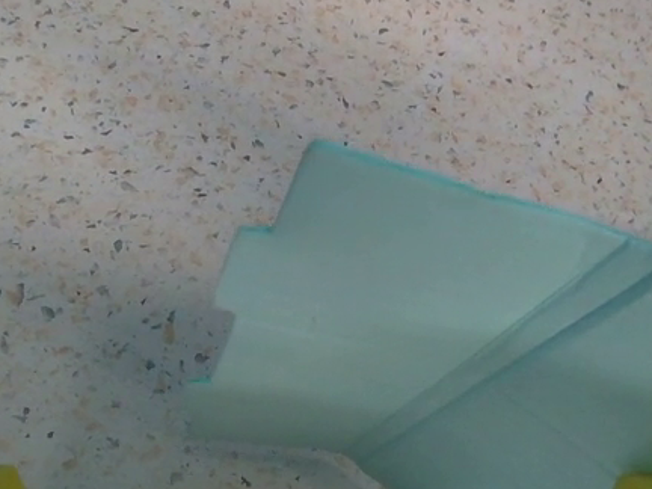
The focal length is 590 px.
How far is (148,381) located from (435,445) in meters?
0.076

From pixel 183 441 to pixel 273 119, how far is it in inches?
4.17

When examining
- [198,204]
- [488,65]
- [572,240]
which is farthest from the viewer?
[488,65]

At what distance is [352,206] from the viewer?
0.227 ft

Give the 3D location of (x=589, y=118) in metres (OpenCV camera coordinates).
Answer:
(0.102, -0.048, 0.234)

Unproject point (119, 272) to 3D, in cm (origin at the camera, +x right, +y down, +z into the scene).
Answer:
(-5.7, 0.8, 16.0)

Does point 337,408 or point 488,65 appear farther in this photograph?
point 488,65

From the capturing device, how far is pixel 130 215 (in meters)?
0.169

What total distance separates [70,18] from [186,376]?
126 mm

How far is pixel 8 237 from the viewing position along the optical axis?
0.515 feet

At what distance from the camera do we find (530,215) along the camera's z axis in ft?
0.220

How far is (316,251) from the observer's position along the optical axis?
7.6 cm

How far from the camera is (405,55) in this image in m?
0.224

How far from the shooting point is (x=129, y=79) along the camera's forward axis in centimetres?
19.0

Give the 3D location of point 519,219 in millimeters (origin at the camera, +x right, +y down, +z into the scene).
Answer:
(22, -3, 68)

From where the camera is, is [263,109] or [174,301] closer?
[174,301]

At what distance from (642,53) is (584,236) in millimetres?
234

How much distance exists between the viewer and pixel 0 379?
140 millimetres

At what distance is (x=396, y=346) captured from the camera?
9.3cm

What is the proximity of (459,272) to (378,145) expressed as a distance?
0.430ft

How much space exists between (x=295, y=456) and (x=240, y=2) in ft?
0.520

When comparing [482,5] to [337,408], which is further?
[482,5]

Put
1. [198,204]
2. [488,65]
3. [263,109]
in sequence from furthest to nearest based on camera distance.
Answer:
1. [488,65]
2. [263,109]
3. [198,204]
